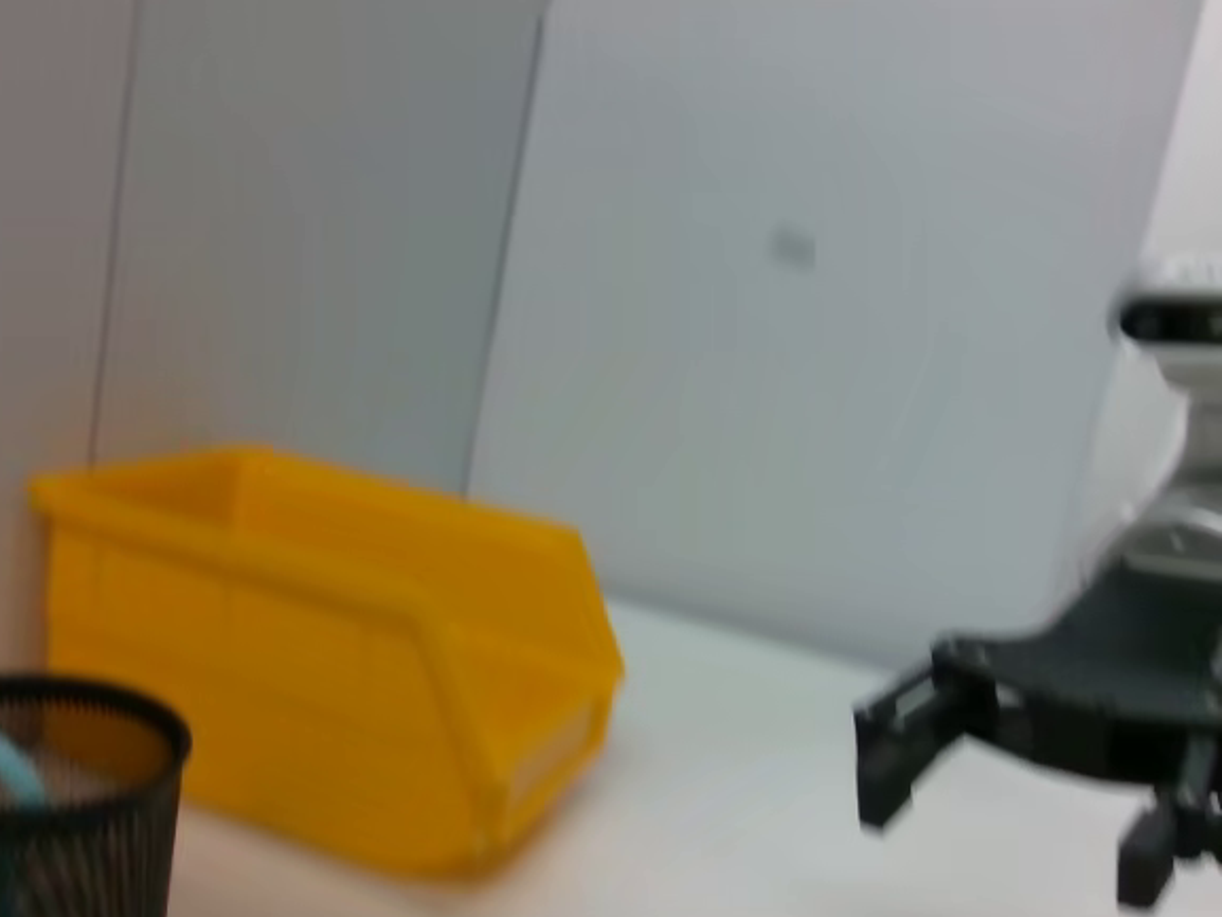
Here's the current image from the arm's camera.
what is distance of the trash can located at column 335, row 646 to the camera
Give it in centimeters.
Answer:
around 46.8 centimeters
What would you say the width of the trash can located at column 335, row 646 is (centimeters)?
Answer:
around 24.0 centimeters
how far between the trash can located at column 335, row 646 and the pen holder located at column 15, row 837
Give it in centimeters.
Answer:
around 17.7 centimeters
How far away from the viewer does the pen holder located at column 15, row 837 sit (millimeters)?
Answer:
around 298 millimeters
